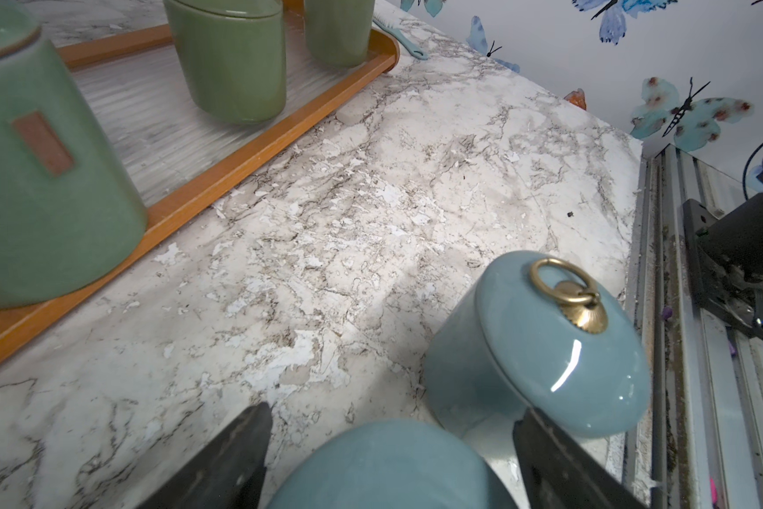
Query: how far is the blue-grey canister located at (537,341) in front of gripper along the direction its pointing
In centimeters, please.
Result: about 1.6 centimeters
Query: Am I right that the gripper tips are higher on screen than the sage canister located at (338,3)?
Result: no
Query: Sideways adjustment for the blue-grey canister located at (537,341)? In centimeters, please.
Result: right 5.1 centimeters
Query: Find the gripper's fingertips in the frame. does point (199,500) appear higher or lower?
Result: lower
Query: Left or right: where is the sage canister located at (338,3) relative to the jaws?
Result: left
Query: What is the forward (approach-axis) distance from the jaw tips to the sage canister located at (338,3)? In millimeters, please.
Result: about 296 millimeters
